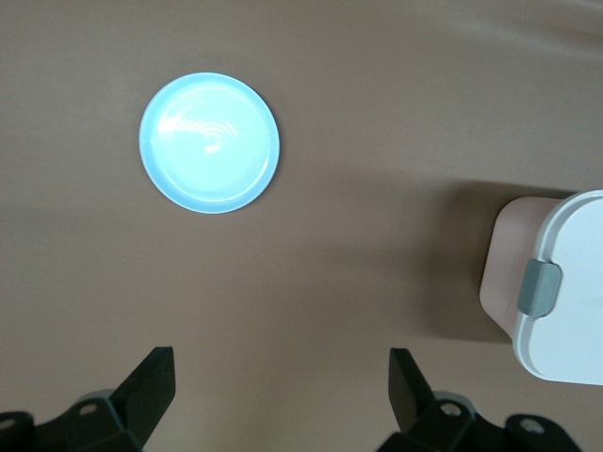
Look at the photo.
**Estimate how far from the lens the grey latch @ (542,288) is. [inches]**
16.1 inches.

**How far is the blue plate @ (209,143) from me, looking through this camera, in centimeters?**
50.3 centimeters.

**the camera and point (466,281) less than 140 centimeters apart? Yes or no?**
Yes.

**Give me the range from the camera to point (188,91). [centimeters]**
48.5 centimeters.

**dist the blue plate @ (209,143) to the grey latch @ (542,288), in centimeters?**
45.1 centimeters.

